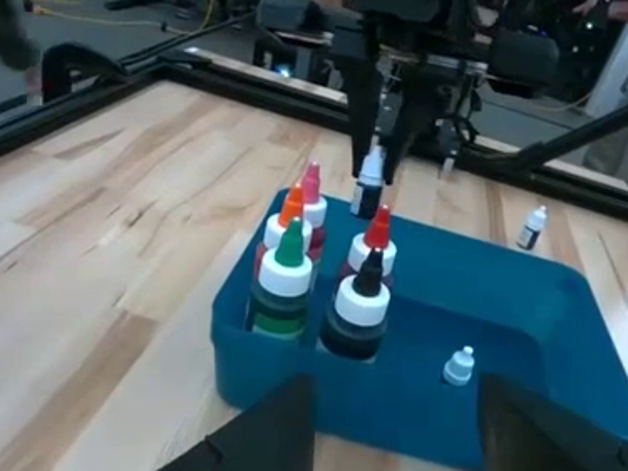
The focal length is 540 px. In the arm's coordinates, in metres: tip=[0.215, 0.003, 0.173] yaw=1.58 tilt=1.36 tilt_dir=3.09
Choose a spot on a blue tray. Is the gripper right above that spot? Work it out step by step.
Blue tray: pixel (484, 297)
Where the gripper would land: below the image
Gap right in the image ~ 0.142 m
Gap up in the image ~ 0.313 m
Image right, in the arm's axes = (cos(yaw), sin(yaw)) = (cos(1.58), sin(1.58)) = (-0.009, 1.000)
Image up, in the arm's axes = (-sin(yaw), cos(yaw)) = (-1.000, -0.009)
Move = gap right * image right + gap up * image up = 0.142 * (-0.009, 1.000) + 0.313 * (-1.000, -0.009) = (-0.314, 0.139) m
Target = tip + move = (0.215, 0.003) + (-0.314, 0.139) = (-0.099, 0.142) m
Length of the move = sqrt((-0.314)**2 + 0.139**2) = 0.343 m
Lined up (within 0.02 m)? 0.343 >= 0.02, so no
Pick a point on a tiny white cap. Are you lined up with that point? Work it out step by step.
Tiny white cap: pixel (461, 361)
Where the gripper would land: below the image
Gap right in the image ~ 0.095 m
Gap up in the image ~ 0.194 m
Image right, in the arm's axes = (cos(yaw), sin(yaw)) = (cos(1.58), sin(1.58)) = (-0.009, 1.000)
Image up, in the arm's axes = (-sin(yaw), cos(yaw)) = (-1.000, -0.009)
Move = gap right * image right + gap up * image up = 0.095 * (-0.009, 1.000) + 0.194 * (-1.000, -0.009) = (-0.195, 0.093) m
Target = tip + move = (0.215, 0.003) + (-0.195, 0.093) = (0.020, 0.096) m
Length of the move = sqrt((-0.195)**2 + 0.093**2) = 0.216 m
Lined up (within 0.02 m)? 0.216 >= 0.02, so no
